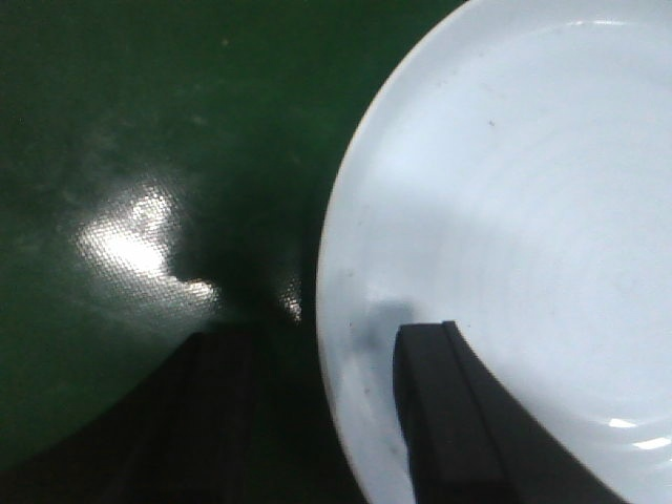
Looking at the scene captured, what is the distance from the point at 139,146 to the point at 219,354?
69 mm

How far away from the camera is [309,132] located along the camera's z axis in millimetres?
143

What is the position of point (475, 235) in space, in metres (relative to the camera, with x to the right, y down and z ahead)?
(0.042, 0.002, 0.145)

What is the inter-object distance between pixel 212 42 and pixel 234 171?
3.5 centimetres

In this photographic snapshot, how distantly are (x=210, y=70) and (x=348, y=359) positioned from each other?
0.09 meters

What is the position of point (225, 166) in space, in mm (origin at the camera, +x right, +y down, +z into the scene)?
(-28, -17, 141)

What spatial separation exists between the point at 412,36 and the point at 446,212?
0.05m

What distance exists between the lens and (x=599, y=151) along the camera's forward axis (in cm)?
15.0

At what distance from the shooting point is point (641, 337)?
0.15 metres

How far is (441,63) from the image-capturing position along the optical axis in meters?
0.14

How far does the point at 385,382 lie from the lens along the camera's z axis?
0.14 metres

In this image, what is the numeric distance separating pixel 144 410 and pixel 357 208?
76 millimetres

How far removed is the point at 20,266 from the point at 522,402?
139 mm

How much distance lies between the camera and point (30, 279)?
13.5 centimetres

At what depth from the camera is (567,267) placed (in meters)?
0.15

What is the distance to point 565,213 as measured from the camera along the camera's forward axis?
0.489 ft

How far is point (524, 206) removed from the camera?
0.483 ft

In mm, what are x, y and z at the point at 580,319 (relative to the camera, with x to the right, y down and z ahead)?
(72, 26, 149)
